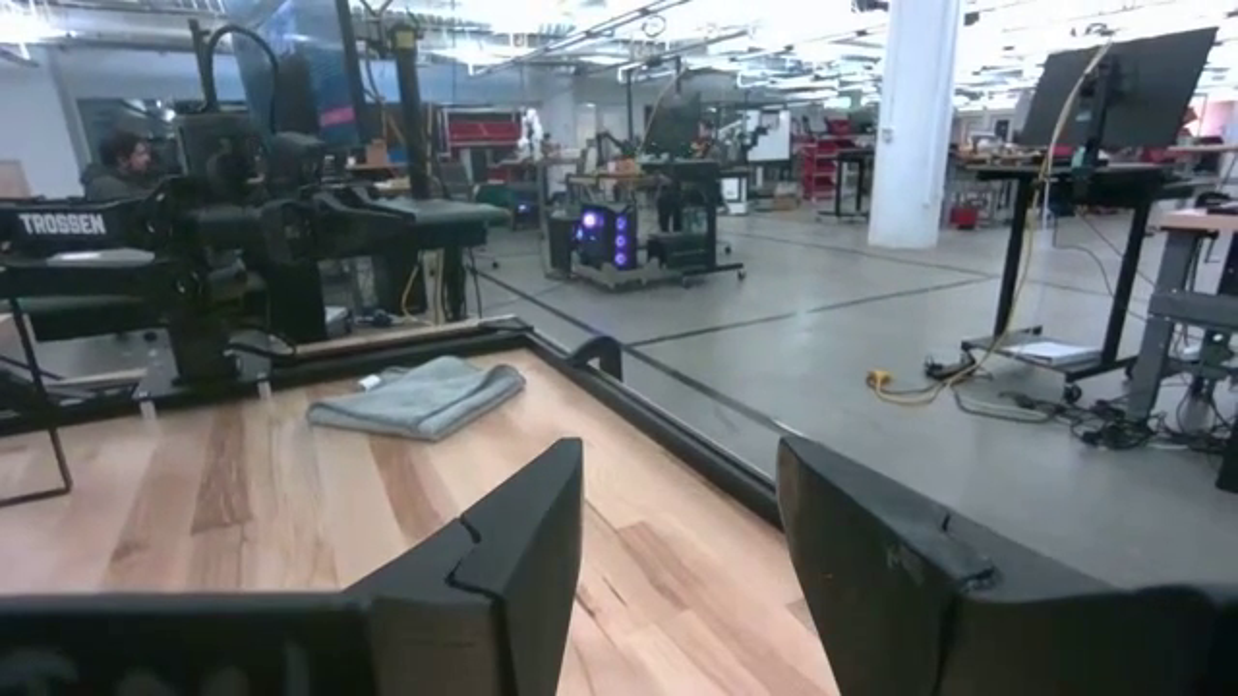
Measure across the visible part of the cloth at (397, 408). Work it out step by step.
True size ≈ 20.3 cm
Edges: (321, 425), (523, 380)
Apparent size = √((523 − 321)² + (425 − 380)²) = 207 px
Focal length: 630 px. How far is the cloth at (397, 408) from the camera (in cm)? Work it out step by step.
Distance from the camera = focal length × true size / apparent size = 630 × 20.3 / 207 = 61.8 cm
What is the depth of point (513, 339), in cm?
83.6
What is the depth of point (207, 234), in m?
0.606
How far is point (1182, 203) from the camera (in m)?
2.706
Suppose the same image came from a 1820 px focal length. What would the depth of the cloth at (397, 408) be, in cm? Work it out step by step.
Distance from the camera = focal length × true size / apparent size = 1820 × 20.3 / 207 = 178.5 cm
